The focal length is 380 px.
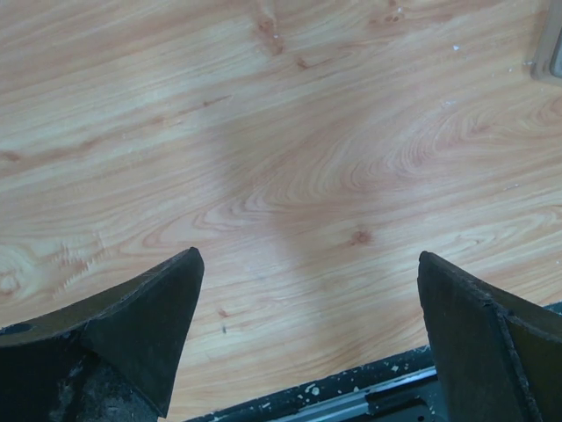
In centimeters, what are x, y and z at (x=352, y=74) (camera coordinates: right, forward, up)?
(5.4, 27.9, 10.2)

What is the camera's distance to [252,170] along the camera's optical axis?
0.968ft

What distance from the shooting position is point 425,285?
0.135m

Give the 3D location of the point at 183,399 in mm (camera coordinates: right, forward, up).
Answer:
(-86, 339, -166)

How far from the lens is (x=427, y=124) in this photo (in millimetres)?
287

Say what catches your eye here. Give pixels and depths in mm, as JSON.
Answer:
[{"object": "wooden table", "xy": [283, 132], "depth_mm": 289}]

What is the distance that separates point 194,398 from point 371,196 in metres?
0.235

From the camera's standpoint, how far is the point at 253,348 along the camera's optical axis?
0.328 meters

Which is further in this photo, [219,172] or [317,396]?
[317,396]

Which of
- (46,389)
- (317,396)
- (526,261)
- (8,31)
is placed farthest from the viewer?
(317,396)

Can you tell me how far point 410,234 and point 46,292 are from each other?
298mm

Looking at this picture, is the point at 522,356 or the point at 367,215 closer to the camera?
the point at 522,356

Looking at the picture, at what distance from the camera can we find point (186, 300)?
0.135m

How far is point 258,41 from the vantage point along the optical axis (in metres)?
0.275

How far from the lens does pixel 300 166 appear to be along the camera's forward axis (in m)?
0.294

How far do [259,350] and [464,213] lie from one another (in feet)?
0.684

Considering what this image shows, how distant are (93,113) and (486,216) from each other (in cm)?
31.7

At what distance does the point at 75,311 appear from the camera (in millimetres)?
90
